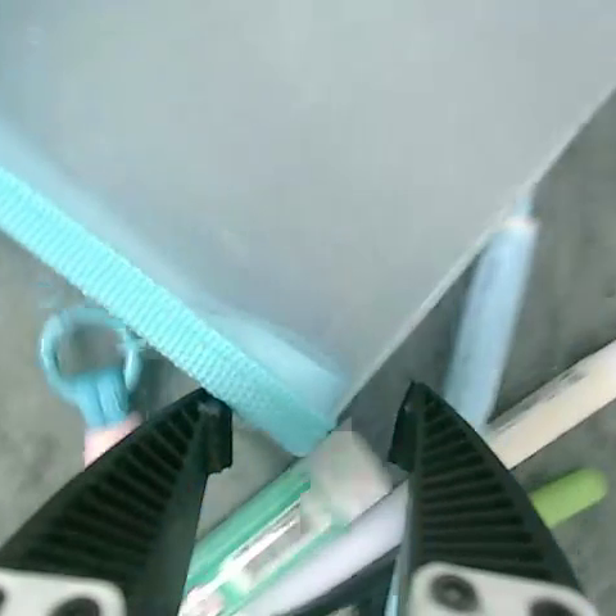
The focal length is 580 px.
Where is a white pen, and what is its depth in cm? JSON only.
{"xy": [578, 385], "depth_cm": 15.1}
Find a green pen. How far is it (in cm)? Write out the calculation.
Pixel: (564, 493)
Edge pixels: (561, 476), (580, 511)
Apparent size = sqrt((580 - 561)**2 + (511 - 476)**2) = 40 px
True size ~ 1.0 cm
Distance = focal length * true size / apparent size = 580 * 1.0 / 40 = 14.5 cm
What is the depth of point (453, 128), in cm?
14.1
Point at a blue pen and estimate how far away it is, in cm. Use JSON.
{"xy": [494, 308], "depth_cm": 14.4}
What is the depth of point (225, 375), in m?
0.124
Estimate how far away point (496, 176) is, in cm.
14.4
